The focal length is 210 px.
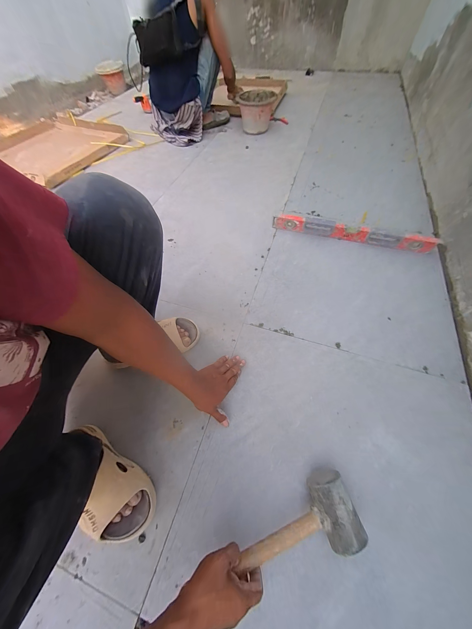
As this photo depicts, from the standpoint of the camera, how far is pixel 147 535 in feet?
1.325

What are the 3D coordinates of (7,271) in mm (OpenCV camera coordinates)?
(-163, -30, 148)

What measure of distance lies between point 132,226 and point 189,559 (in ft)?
1.917

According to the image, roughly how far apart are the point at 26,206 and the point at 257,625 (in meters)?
0.667

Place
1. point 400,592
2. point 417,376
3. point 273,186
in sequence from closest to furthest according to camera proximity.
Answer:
point 400,592, point 417,376, point 273,186

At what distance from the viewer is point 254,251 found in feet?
2.585

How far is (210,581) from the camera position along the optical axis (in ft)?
0.933

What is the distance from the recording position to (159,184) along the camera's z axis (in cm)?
107.3

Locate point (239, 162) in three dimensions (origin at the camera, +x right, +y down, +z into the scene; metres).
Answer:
(0.018, -0.842, 1.138)

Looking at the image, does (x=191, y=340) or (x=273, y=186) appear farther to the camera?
(x=273, y=186)

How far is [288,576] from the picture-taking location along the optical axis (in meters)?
0.371

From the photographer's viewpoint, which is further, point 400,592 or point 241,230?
point 241,230

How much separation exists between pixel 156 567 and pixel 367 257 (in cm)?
100.0

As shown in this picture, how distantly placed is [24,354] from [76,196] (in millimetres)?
180

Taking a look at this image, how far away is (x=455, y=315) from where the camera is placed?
62.0 centimetres

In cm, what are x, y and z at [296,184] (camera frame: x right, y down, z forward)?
(30.2, -65.1, 103.4)

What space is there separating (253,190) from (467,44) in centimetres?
124.5

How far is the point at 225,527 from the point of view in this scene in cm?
39.9

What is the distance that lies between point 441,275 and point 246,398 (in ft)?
2.549

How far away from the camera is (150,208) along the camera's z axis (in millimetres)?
297

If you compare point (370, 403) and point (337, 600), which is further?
point (370, 403)

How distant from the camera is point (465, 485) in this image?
425 millimetres

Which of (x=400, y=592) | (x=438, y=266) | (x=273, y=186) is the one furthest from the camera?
(x=273, y=186)
